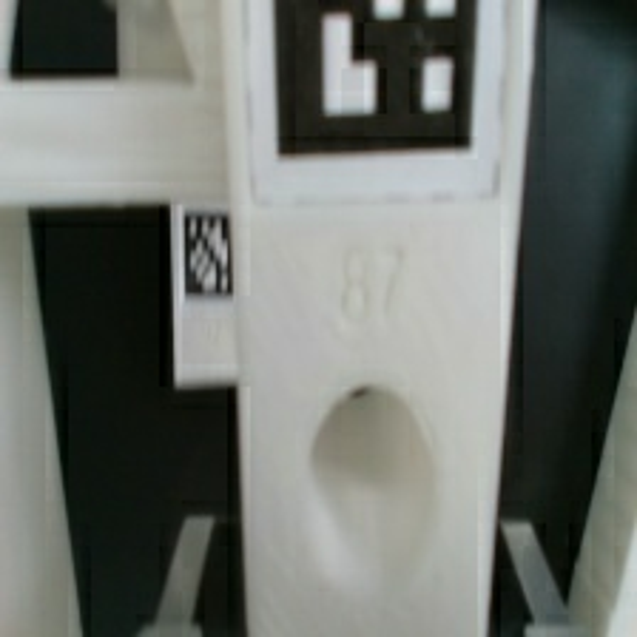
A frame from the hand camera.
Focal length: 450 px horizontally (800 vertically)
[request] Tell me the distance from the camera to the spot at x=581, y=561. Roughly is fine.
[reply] 225 mm
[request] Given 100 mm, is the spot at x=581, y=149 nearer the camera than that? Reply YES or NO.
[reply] NO
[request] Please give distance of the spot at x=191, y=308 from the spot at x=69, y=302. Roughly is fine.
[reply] 72 mm
